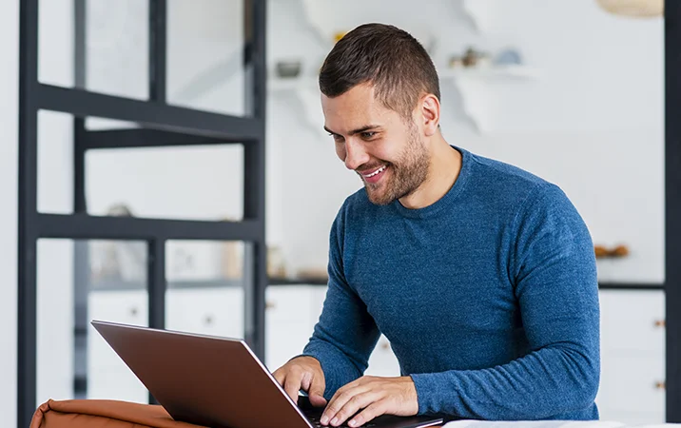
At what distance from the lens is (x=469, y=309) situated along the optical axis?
1.65m

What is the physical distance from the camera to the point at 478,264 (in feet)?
5.38

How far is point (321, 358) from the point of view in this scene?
68.5 inches

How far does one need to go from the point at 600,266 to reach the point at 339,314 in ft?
10.8

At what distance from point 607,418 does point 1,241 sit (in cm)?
304

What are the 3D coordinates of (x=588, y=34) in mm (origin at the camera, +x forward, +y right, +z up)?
(4895, 1190, 861)

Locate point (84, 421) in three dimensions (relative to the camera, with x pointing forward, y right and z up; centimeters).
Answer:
(140, -35, -29)

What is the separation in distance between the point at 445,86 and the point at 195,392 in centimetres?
402

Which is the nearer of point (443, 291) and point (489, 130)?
point (443, 291)

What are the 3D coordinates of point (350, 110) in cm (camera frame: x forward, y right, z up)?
(159, 2, 16)

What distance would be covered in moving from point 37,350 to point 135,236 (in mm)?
414

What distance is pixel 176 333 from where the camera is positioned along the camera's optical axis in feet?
4.08

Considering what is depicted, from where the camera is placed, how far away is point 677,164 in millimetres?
2189

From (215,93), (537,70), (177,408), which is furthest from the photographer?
(537,70)

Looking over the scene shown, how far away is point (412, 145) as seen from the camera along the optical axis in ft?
5.39

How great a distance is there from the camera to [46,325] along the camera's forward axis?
2457mm

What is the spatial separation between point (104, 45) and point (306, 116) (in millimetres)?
2867

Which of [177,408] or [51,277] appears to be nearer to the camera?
[177,408]

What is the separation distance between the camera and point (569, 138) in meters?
4.96

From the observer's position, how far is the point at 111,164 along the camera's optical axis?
8.90 ft

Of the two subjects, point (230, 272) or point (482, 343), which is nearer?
point (482, 343)

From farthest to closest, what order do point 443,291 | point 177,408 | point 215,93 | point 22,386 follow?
point 215,93, point 22,386, point 443,291, point 177,408

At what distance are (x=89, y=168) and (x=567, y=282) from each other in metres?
1.54
